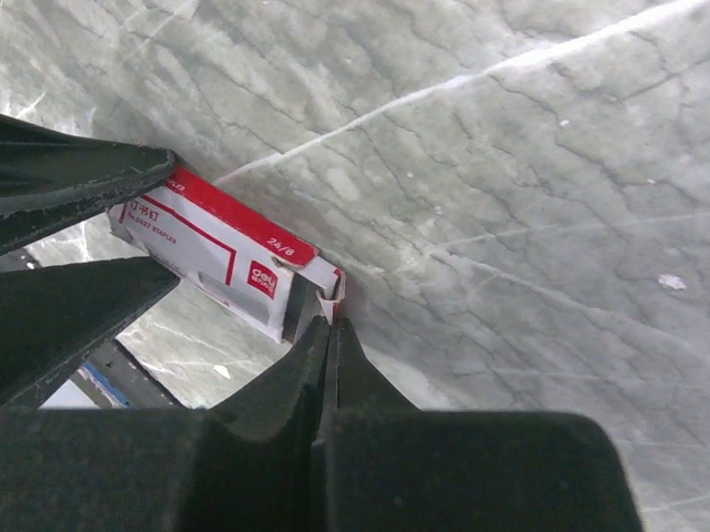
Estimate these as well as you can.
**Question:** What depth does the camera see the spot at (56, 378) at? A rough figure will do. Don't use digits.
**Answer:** Fourteen centimetres.

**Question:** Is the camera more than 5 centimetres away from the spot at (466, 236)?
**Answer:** Yes.

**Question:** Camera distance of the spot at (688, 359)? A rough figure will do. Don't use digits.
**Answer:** Ten centimetres.

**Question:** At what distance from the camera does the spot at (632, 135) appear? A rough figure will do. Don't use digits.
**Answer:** Eight centimetres.

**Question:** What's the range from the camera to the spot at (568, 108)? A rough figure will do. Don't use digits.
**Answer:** Eight centimetres.

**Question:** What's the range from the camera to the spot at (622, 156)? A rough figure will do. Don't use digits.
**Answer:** Eight centimetres.

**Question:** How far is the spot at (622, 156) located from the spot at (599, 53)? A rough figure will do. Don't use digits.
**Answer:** Two centimetres.

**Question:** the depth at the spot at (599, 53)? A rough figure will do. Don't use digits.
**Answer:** Eight centimetres.

